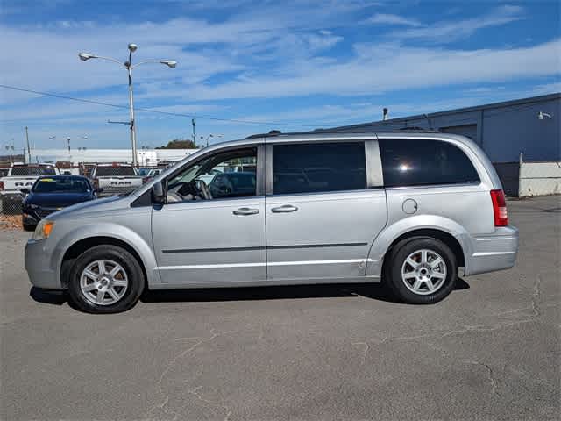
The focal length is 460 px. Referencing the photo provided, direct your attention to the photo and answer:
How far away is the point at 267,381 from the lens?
346 cm

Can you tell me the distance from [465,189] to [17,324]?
504 centimetres

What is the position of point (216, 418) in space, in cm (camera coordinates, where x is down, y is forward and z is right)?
(135, 299, -41)

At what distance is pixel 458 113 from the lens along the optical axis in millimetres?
31344

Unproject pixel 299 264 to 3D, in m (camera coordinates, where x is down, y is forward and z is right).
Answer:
(0.59, 5.02, 0.21)

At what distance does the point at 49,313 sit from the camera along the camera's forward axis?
5.13m

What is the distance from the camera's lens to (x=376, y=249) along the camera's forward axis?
200 inches

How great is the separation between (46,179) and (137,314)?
30.1ft

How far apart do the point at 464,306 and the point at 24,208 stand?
10434 mm

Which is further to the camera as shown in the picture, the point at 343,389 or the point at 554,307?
the point at 554,307

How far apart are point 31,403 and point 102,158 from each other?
64224 mm

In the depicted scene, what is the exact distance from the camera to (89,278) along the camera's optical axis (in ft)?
16.5

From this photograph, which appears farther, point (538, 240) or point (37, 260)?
point (538, 240)

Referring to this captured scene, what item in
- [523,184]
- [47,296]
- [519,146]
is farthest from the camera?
[519,146]

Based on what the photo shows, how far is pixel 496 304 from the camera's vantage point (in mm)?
5141

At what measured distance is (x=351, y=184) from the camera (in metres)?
5.11

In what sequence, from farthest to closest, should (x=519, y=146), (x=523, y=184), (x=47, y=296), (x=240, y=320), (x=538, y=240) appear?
(x=519, y=146) > (x=523, y=184) > (x=538, y=240) > (x=47, y=296) > (x=240, y=320)

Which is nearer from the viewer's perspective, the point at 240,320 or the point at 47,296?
the point at 240,320

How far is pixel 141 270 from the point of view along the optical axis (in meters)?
5.04

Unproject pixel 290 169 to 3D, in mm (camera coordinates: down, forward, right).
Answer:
(-453, 5125, 112)

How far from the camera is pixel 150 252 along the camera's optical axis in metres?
4.97

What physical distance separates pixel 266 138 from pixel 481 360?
3.12 m

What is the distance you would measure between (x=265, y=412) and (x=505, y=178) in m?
19.8
